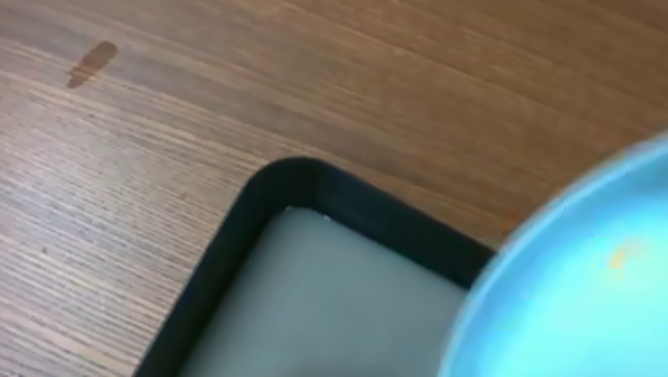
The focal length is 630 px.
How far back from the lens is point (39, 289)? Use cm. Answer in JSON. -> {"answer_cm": 26.9}
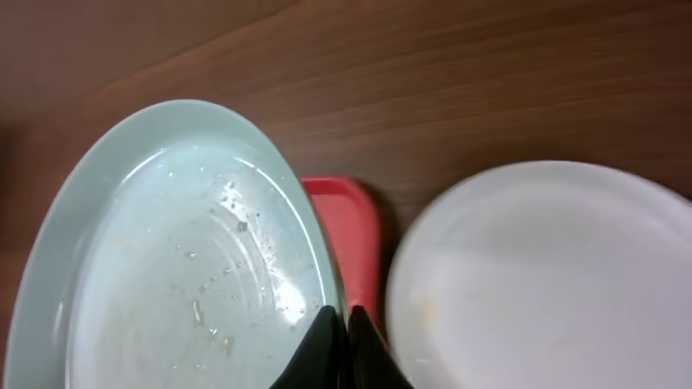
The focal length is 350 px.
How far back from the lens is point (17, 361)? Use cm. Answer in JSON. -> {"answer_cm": 15.4}
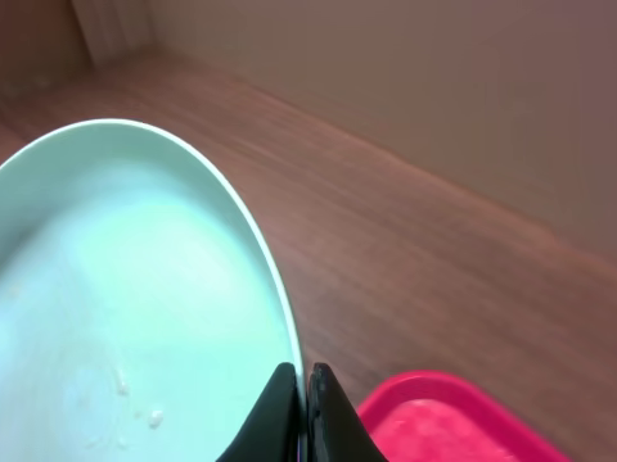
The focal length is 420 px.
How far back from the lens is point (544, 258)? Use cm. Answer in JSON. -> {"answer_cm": 35.6}
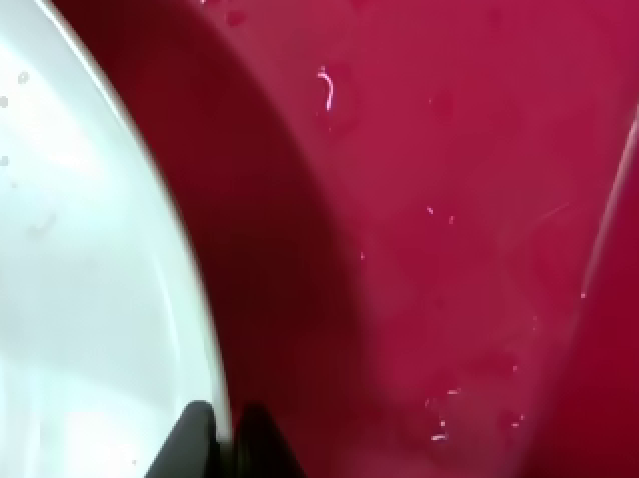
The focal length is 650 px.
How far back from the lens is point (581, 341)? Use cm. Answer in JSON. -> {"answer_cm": 9.7}
